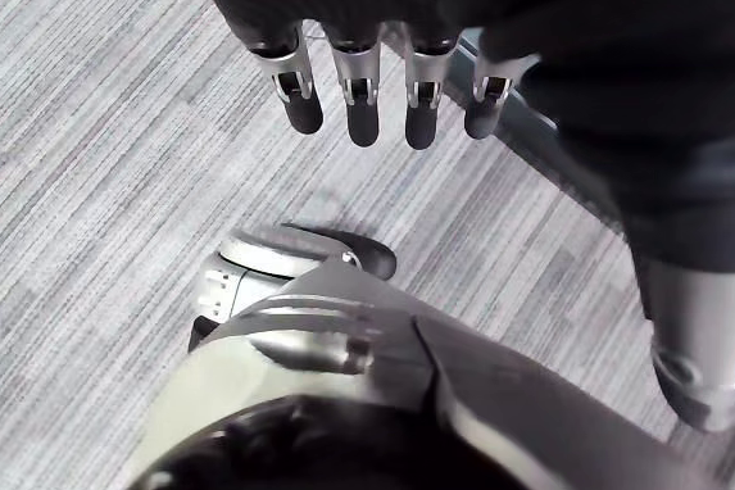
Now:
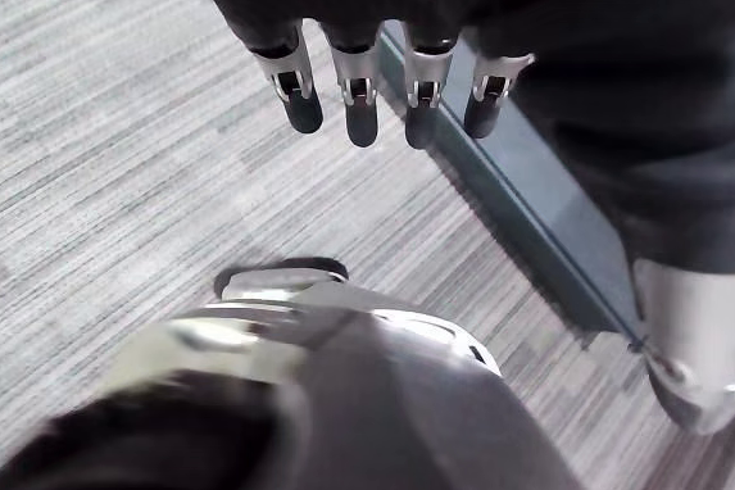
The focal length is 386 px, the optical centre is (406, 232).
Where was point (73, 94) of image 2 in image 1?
[32, 101]
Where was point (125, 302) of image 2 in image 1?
[151, 296]
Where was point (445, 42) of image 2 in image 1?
on the gripper
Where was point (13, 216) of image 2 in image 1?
[19, 239]
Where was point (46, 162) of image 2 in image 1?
[30, 178]
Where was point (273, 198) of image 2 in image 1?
[264, 160]
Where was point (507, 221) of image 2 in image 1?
[519, 126]
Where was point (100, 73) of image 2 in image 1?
[50, 71]
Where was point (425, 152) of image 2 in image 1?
hidden
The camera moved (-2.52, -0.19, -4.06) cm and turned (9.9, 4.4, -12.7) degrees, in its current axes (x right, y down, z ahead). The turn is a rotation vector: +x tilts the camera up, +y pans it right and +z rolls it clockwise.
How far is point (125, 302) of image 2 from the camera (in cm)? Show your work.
Same point in image 1: (151, 296)
Lens distortion: small
Corrected for the turn = (151, 296) rotated by (-9.9, -4.4, 12.7) degrees = (80, 305)
Shift in x = 80 - 125 = -45 px
Pixels from centre = 80 - 406 = -326 px
Depth = (focal length × move right - pixels from centre × move ahead) / shift = (386 × (-2.52) - (-326) × (-4.06)) / (-45) = (-972.72 - 1323.56) / (-45) = -2296.28 / (-45) = 51.0 cm
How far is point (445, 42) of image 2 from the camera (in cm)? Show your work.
Same point in image 1: it moves with the camera, so can't triangulate
Estimated depth ≈ 11.4 cm
